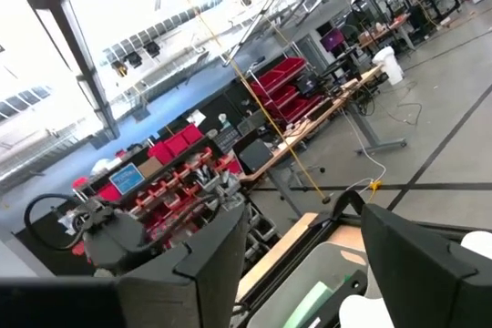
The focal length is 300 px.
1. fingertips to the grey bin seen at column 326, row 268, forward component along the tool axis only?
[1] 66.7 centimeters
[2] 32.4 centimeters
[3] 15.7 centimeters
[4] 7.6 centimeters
[2]
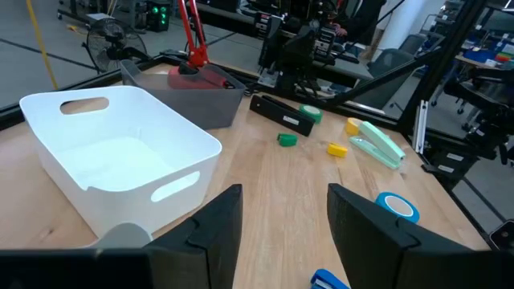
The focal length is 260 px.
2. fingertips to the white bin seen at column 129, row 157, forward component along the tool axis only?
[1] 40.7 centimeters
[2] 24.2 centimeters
[2]
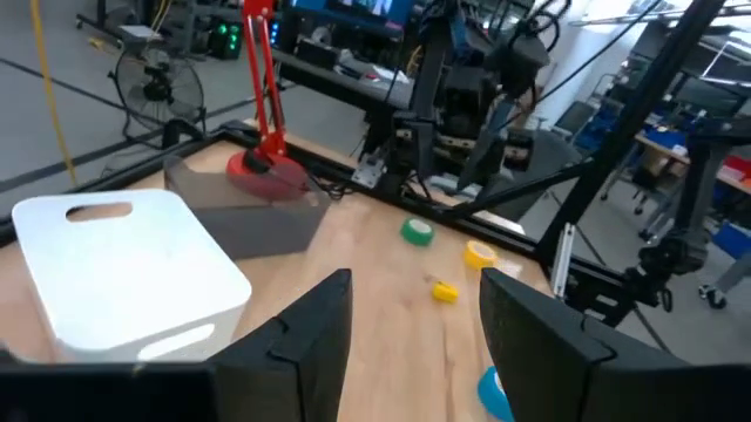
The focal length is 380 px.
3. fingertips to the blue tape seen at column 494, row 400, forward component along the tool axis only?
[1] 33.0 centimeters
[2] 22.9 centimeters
[2]
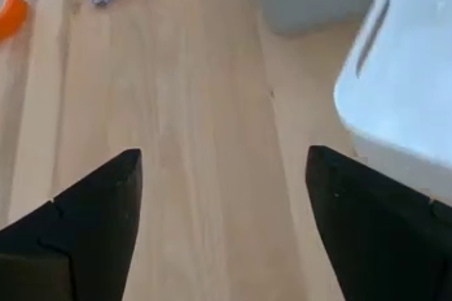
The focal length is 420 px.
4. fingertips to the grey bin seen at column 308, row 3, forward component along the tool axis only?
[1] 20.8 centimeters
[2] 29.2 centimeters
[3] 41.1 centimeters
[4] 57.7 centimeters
[1]
